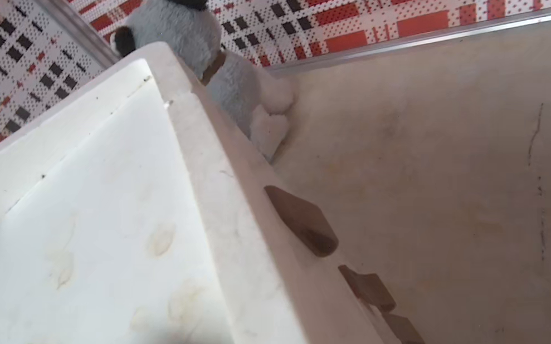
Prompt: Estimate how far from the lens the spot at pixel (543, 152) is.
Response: 33.6 cm, roughly.

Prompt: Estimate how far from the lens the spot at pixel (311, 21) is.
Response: 59.8 cm, roughly.

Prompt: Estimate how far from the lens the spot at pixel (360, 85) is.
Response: 51.0 cm, roughly.

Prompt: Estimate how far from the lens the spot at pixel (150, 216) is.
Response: 15.3 cm, roughly.

